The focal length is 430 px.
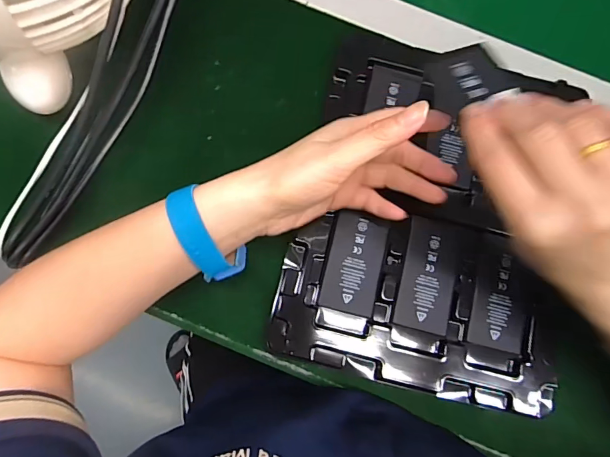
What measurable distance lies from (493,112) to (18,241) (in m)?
0.337

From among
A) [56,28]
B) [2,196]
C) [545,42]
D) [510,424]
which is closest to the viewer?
[56,28]

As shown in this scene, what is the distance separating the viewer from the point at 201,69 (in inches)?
14.40

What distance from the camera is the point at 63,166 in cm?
33.1

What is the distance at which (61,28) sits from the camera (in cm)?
27.2

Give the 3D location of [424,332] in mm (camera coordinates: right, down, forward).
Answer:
(91, 79, 336)

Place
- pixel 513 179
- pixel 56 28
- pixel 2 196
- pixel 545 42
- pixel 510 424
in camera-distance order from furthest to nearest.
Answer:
pixel 545 42, pixel 510 424, pixel 2 196, pixel 56 28, pixel 513 179

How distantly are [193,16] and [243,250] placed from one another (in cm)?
21.5

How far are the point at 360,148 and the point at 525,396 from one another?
23.0 cm

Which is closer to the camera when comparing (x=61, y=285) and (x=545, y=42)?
(x=61, y=285)

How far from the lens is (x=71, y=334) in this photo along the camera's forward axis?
10.94 inches

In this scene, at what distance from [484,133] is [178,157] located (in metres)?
0.232

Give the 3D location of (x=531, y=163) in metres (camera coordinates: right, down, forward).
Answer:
(0.111, -0.032, 0.217)

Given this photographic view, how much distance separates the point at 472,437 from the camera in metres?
0.337

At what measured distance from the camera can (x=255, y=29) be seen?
0.384 meters

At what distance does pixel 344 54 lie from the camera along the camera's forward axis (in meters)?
0.378

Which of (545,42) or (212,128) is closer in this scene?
(212,128)

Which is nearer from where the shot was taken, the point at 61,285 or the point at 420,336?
the point at 61,285

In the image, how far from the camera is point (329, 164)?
24.4 cm

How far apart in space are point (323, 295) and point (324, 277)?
0.045ft

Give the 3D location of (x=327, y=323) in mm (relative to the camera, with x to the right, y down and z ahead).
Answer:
(17, 73, 332)

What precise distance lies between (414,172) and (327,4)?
0.617 feet

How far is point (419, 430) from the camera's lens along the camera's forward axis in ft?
0.948
